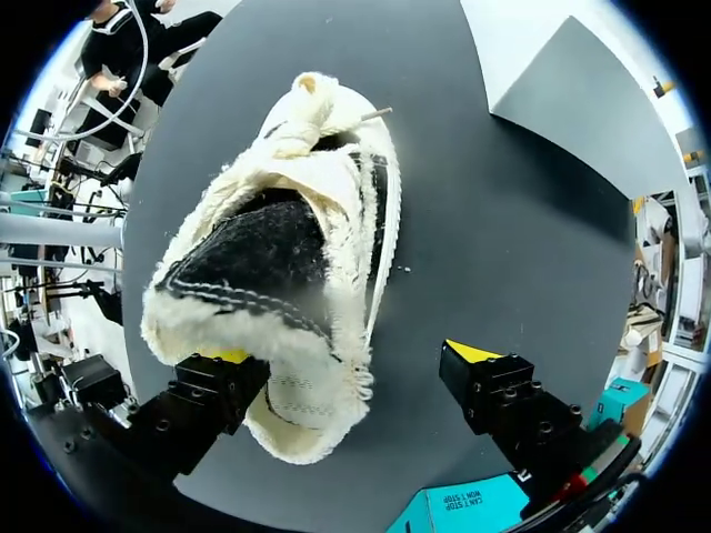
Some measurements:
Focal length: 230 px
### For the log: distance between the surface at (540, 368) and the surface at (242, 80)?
16.4 in

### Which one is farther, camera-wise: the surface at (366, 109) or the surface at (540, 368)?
the surface at (540, 368)

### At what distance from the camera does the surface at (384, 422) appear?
6.5 in

